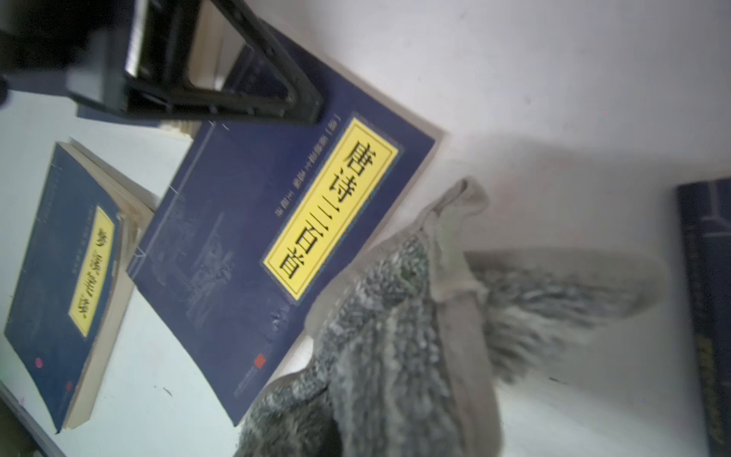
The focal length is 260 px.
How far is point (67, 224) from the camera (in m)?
0.21
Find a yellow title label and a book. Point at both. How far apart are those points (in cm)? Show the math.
Yellow title label: at (361, 157), depth ≈ 13.6 cm
Book: at (280, 197), depth ≈ 15.2 cm
Gap across the image ≈ 5.2 cm
Depth gap = 15.2 − 13.6 = 1.6 cm
Straight-line distance = √(gap across the image² + depth gap²) = √(5.2² + 1.6²) = 5.4 cm
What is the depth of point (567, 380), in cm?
11.5
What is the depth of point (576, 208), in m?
0.11
